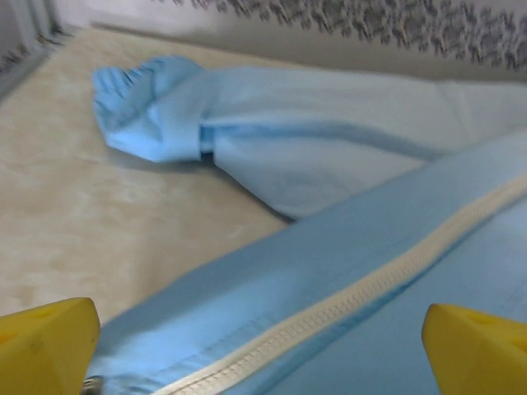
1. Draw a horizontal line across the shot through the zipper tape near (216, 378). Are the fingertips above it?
Yes.
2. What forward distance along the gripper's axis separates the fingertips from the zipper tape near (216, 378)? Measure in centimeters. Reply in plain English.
Along the gripper's pointing direction, the zipper tape near (216, 378) lies ahead of the fingertips by 1.2 cm.
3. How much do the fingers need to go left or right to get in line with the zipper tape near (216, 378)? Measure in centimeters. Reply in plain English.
Laterally, the zipper tape near (216, 378) lies away from the gripper tips by 1.7 cm to the left.
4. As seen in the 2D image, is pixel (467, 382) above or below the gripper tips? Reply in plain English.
Pixel (467, 382) appears below the gripper tips in the 2D image.
